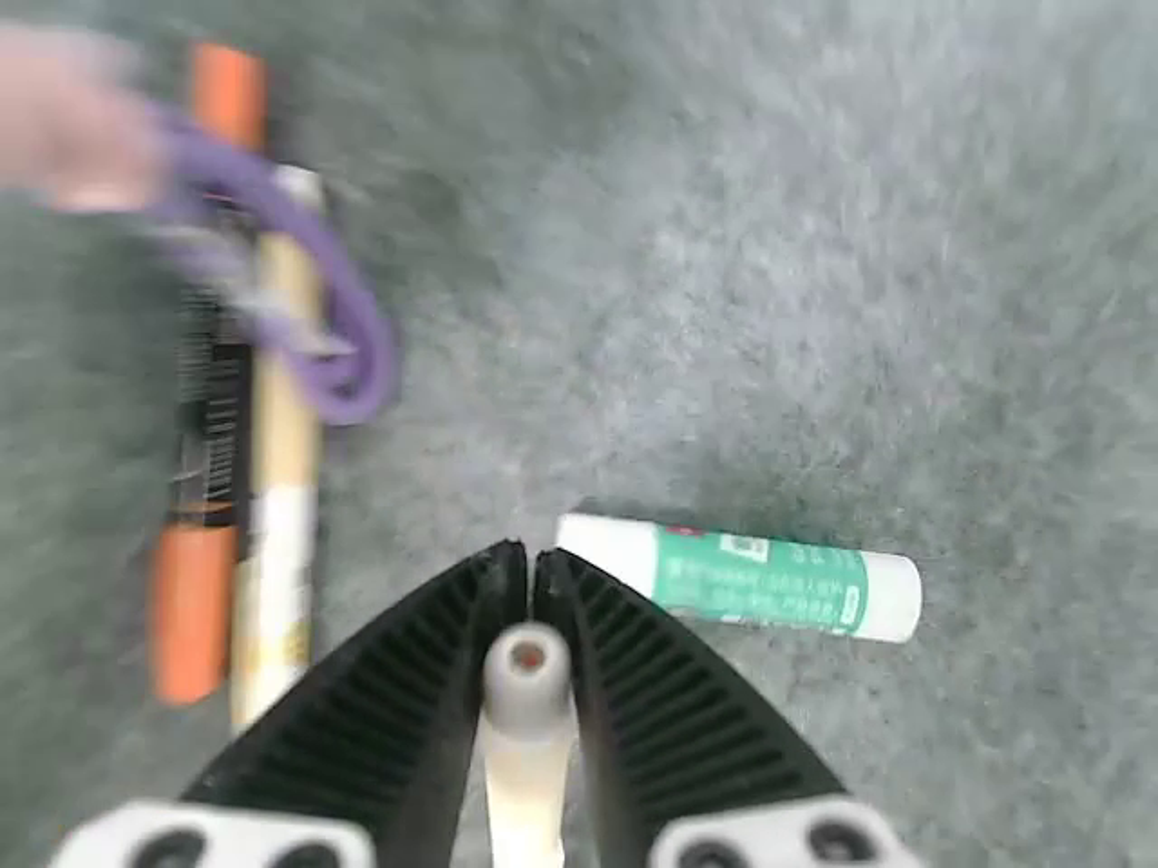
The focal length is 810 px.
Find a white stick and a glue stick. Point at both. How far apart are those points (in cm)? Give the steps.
White stick: pixel (525, 726), depth: about 11.4 cm
Glue stick: pixel (744, 581), depth: about 18.1 cm
Difference in the image plane: about 4.3 cm
Depth difference = 18.1 - 11.4 = 6.7 cm
Total distance = sqrt(difference in the image plane^2 + depth difference^2) = sqrt(4.3^2 + 6.7^2) = 8.0 cm
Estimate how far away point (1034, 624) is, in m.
0.207
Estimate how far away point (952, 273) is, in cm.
19.9
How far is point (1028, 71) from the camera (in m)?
0.197
